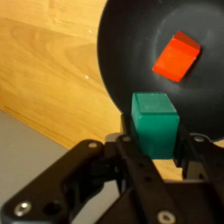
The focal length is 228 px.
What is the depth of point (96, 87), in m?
0.38
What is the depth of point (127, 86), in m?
0.28
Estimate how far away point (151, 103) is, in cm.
14.8
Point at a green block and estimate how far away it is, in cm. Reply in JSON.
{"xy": [158, 134], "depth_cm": 14.0}
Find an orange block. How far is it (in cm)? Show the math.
Location: (176, 59)
Edge pixels: (164, 76), (191, 38)
Span in pixels = √((191 − 164)² + (76 − 38)²) = 47 px
Actual span ≈ 4.9 cm
Distance from the camera = focal length × actual span / span in pixels = 228 × 4.9 / 47 = 23.8 cm
